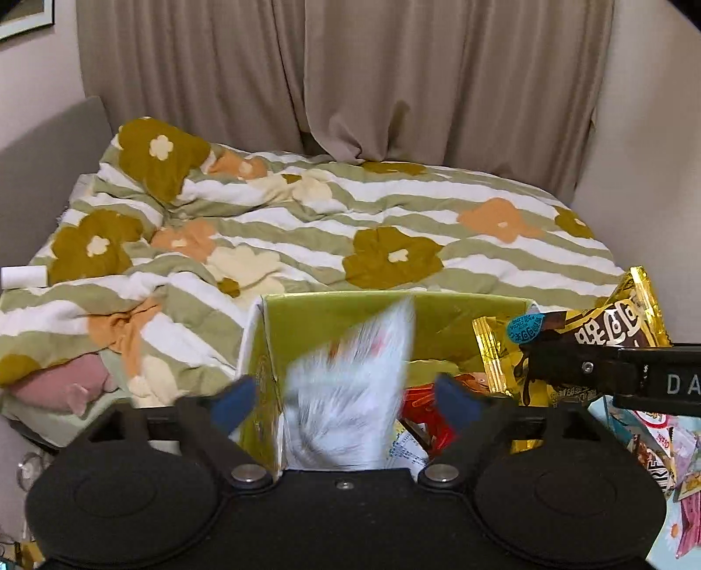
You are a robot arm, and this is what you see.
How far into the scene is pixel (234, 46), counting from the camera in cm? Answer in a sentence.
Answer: I'd estimate 84.0 cm.
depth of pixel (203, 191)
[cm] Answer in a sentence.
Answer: Pixel (203, 191) sits about 82.3 cm away.
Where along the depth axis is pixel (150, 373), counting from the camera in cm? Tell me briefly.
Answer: About 48.0 cm from the camera.
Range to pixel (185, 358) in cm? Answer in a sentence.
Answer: That's 49.3 cm.
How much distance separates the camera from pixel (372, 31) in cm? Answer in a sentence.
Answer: I'd estimate 79.9 cm.
